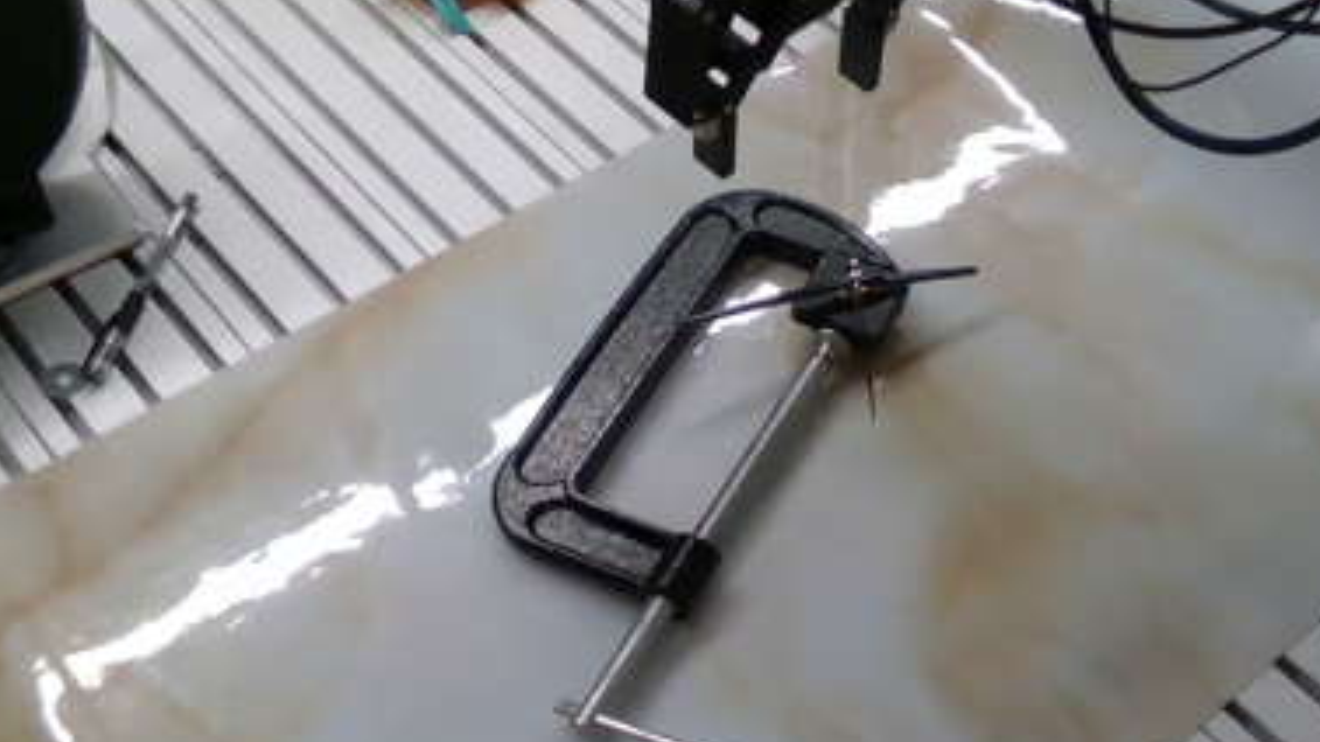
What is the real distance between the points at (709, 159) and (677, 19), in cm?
8.1
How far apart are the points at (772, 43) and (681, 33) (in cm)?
4.6
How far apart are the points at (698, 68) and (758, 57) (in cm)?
3.0
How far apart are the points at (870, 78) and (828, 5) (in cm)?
6.7
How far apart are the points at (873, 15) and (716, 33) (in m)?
0.088
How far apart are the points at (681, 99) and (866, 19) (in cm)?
11.8
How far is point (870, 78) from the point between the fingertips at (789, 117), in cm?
4.3
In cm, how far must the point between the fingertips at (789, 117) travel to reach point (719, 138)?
5.3
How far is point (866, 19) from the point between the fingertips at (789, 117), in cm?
5.6
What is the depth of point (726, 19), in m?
0.688
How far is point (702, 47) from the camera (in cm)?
64.9
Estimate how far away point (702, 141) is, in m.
0.704
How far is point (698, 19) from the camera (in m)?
0.638
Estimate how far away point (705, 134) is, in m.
0.698
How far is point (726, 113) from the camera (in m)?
0.691
